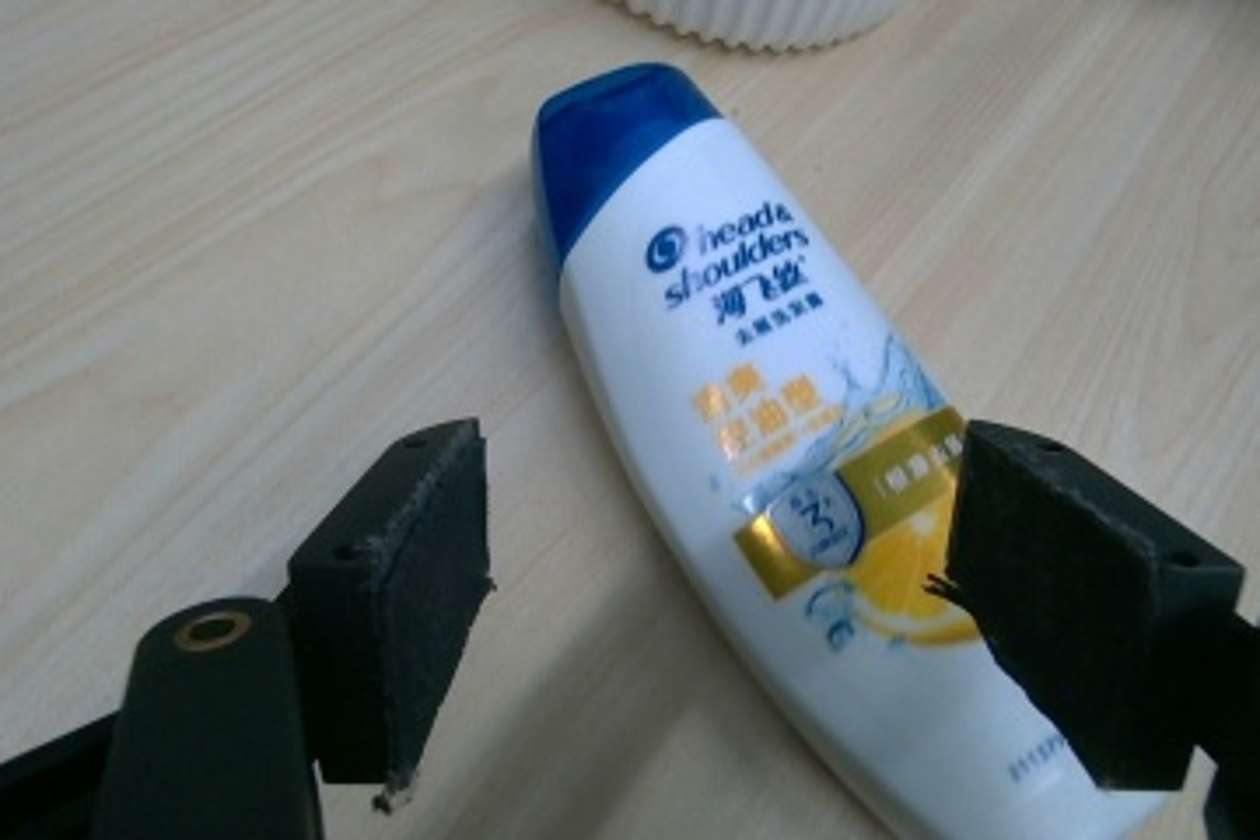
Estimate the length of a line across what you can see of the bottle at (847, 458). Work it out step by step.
Actual span ≈ 5.5 cm
Edge pixels: (681, 558), (942, 402)
Span in the image = √((942 - 681)² + (558 - 402)²) = 304 px
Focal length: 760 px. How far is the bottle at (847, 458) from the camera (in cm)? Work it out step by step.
Distance = focal length × actual span / span in the image = 760 × 5.5 / 304 = 13.8 cm
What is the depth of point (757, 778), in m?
0.139
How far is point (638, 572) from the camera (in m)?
0.152
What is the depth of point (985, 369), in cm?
18.7
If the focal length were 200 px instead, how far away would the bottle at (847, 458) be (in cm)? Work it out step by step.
Distance = focal length × actual span / span in the image = 200 × 5.5 / 304 = 3.6 cm
